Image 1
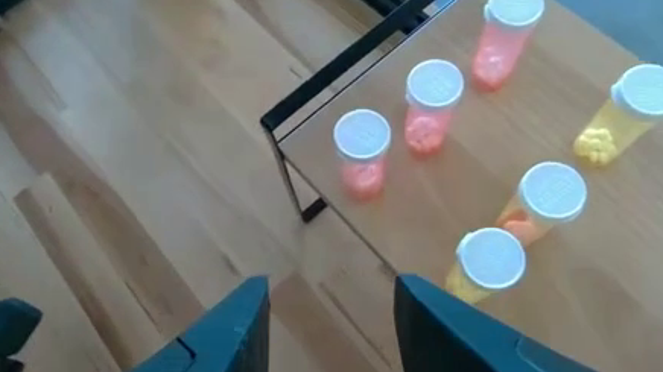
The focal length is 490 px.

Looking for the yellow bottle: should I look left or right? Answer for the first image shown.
Right.
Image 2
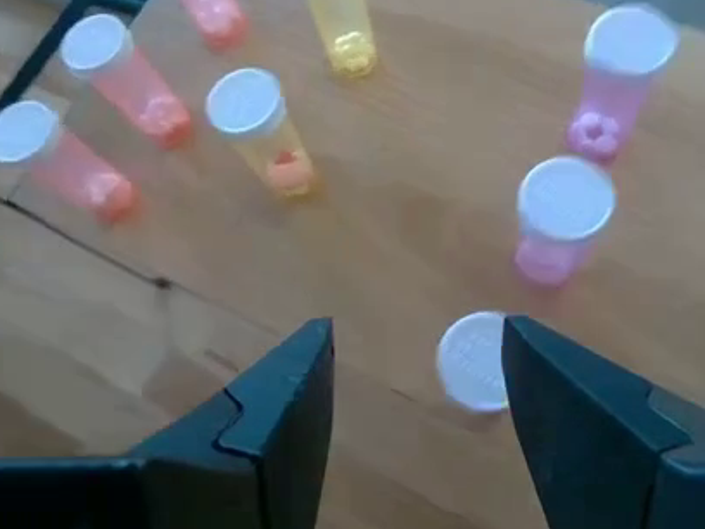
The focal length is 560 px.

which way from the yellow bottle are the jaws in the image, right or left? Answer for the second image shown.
Right.
